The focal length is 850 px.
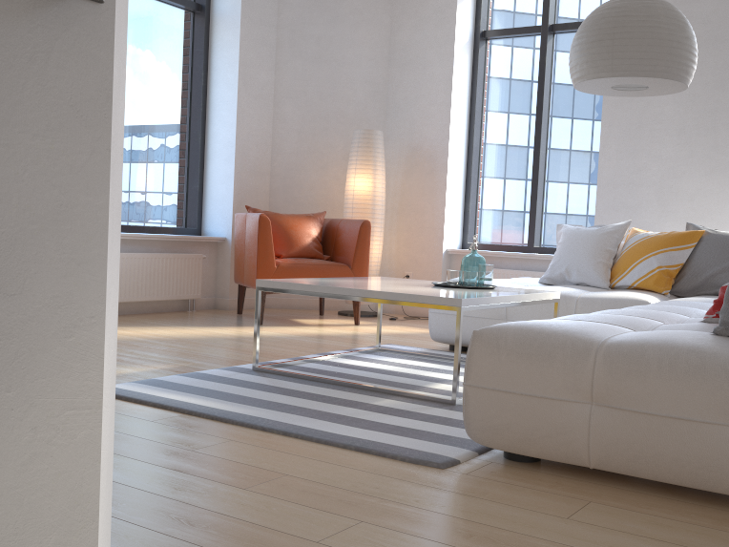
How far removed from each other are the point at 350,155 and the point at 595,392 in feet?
16.1

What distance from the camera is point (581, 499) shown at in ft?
7.41

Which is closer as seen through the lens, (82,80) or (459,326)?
(82,80)

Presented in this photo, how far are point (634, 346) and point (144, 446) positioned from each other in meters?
1.49

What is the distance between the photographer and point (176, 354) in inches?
176

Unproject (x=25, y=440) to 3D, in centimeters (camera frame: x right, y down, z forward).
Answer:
(-35, 17, 87)

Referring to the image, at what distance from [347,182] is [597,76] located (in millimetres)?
3356

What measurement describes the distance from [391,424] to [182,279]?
12.9 ft

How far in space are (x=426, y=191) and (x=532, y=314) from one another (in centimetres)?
270

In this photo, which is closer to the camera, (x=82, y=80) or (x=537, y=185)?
(x=82, y=80)

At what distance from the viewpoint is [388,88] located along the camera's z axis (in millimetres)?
7474

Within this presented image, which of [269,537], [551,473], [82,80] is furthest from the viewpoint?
[551,473]

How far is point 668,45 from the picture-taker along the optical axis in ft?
12.5

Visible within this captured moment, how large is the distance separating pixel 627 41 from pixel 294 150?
3964 mm

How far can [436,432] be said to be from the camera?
291 cm

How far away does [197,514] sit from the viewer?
200 cm

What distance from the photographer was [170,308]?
6.66m

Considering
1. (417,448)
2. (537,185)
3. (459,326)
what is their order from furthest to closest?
(537,185), (459,326), (417,448)

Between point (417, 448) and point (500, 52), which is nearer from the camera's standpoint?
point (417, 448)

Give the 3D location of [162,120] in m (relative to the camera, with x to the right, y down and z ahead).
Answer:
(-1.63, -1.23, 6.90)

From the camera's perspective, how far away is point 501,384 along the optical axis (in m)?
2.54

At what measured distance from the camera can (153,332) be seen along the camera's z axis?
533cm

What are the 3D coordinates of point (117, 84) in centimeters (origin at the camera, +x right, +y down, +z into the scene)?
(-28, -22, 99)
